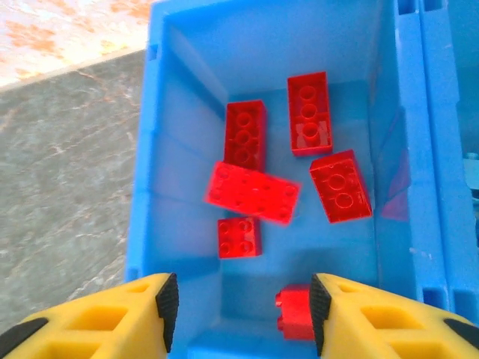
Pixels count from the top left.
Gripper aimed at the red lego, within 4 centimeters?
Answer:
Nope
gripper pushed 3 centimeters where it points... still short of the red lego?
Answer:
Yep
